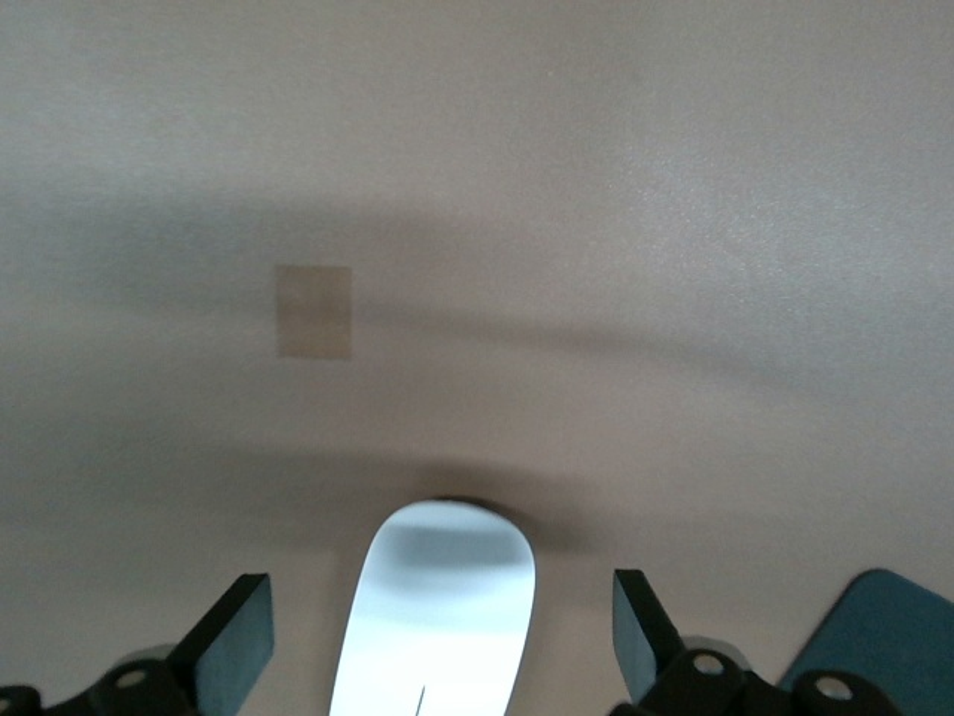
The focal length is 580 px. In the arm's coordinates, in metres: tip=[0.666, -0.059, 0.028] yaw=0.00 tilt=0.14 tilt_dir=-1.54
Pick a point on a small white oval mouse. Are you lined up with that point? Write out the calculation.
Small white oval mouse: at (438, 622)
Spot straight below the gripper: (450, 532)
Error right in the picture: about -0.004 m
Error up in the picture: about -0.030 m
Picture right, in the arm's axes = (cos(yaw), sin(yaw)) = (cos(0.00), sin(0.00)) = (1.000, 0.000)
Picture up, in the arm's axes = (-sin(yaw), cos(yaw)) = (0.000, 1.000)
Move = error right * picture right + error up * picture up = -0.004 * (1.000, 0.000) + (-0.030) * (0.000, 1.000) = (-0.004, -0.030) m
New position = tip + move = (0.666, -0.059) + (-0.004, -0.030) = (0.662, -0.089) m
Distance to move = sqrt((-0.004)^2 + (-0.030)^2) = 0.030 m
Lined up (within 0.02 m)? 0.030 >= 0.02, so no
